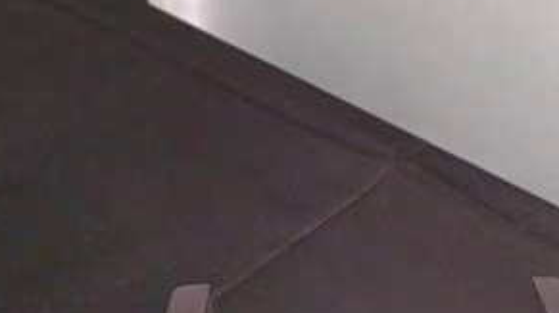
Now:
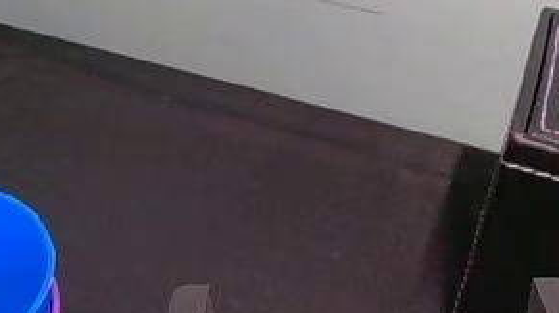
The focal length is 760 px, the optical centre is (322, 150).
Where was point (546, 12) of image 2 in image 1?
out of view
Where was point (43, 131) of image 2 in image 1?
[409, 242]
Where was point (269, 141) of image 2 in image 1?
out of view
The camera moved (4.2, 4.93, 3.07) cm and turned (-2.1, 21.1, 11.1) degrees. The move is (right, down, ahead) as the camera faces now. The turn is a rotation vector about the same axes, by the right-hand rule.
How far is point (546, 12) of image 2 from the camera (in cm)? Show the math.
Match in image 1: out of view, so can't triangulate
Estimated depth ≈ 33.4 cm
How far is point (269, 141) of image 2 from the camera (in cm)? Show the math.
Match in image 1: out of view, so can't triangulate
Estimated depth ≈ 39.4 cm
